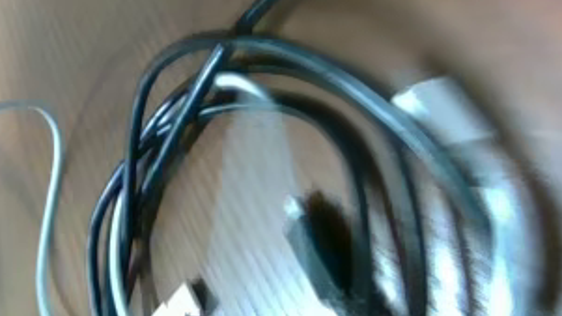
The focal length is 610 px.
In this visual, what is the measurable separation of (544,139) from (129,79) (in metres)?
0.13

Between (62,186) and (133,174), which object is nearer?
(133,174)

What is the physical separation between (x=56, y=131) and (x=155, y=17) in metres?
0.08

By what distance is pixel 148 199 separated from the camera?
7.74 inches

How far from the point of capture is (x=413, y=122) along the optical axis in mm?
137

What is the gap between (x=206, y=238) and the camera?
182 mm

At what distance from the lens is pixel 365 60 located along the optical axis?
14.6cm

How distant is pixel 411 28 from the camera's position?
139 millimetres

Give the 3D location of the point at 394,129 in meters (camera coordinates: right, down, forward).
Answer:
(0.024, -0.006, 0.140)

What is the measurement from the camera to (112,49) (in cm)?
21.4

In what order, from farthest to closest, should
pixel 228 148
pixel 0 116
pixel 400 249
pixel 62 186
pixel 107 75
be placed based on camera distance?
pixel 0 116
pixel 62 186
pixel 107 75
pixel 228 148
pixel 400 249

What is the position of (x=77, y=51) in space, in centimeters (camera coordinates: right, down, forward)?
(-8.0, -4.2, 23.0)

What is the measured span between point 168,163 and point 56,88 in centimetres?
8.5

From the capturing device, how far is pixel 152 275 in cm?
19.9

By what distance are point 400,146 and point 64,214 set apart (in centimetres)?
15.1

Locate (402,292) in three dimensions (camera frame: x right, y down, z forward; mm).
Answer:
(26, 30, 141)

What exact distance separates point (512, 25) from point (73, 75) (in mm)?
164

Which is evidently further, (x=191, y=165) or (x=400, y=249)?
(x=191, y=165)

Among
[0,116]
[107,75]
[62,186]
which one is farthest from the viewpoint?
[0,116]

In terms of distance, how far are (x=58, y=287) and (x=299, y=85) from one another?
0.15m

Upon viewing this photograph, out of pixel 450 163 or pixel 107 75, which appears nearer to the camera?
pixel 450 163

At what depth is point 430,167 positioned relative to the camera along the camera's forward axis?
136mm

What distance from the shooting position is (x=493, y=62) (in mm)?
128
